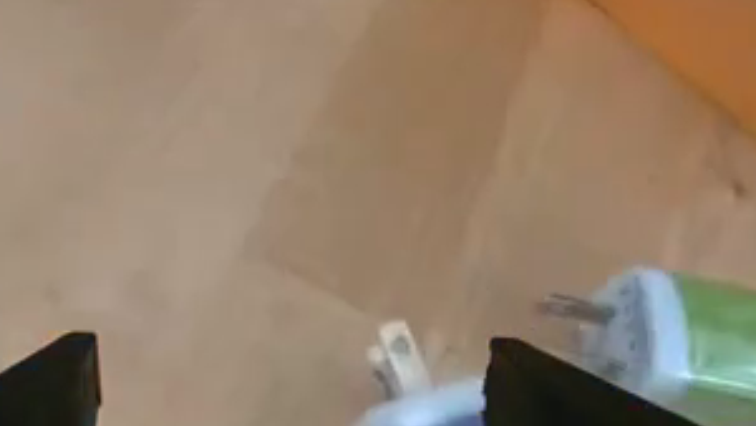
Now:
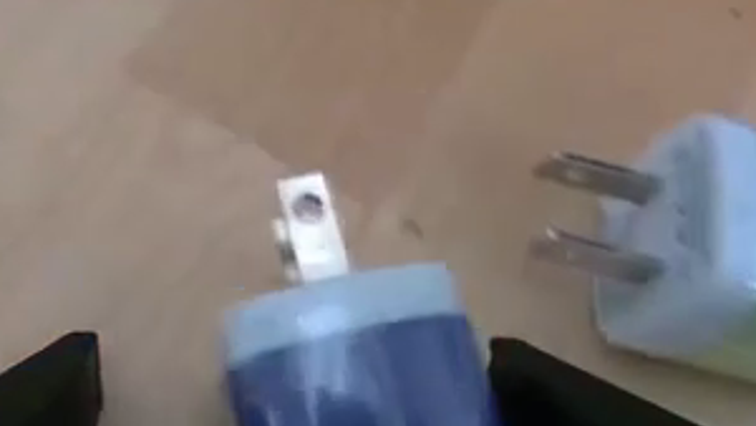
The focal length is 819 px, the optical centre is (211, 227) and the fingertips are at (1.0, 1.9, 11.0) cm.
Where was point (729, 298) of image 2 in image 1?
[667, 383]
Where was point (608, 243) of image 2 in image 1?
[586, 352]
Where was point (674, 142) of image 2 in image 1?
[619, 284]
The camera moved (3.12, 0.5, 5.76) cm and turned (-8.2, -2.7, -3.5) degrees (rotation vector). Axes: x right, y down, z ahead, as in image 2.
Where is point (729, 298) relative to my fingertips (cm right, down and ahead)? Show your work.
Match in image 1: (667, 383)
Lens distortion: small, but the shift is too small to rely on once the turn is undone
Estimated depth ≈ 10.1 cm
Right of the camera = (x − centre x) × depth / focal length = (729 − 211) × 10.1 / 819 = 6.4 cm
Down from the camera = (y − centre y) × depth / focal length = (298 − 227) × 10.1 / 819 = 0.9 cm
From the fingertips = (right, down, depth) − fingertips = (6.4, 0.9, 10.1) − (1.0, 1.9, 11.0) = (5.4, -1.0, -0.9) cm
Would closing now pinch that exact spot? no
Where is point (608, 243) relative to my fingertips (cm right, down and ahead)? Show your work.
Match in image 1: (586, 352)
Lens distortion: small, but the shift is too small to rely on once the turn is undone
Estimated depth ≈ 12.6 cm
Right of the camera = (x − centre x) × depth / focal length = (608 − 211) × 12.6 / 819 = 6.1 cm
Down from the camera = (y − centre y) × depth / focal length = (243 − 227) × 12.6 / 819 = 0.2 cm
From the fingertips = (right, down, depth) − fingertips = (6.1, 0.2, 12.6) − (1.0, 1.9, 11.0) = (5.1, -1.7, 1.6) cm
Would closing now pinch that exact spot? no
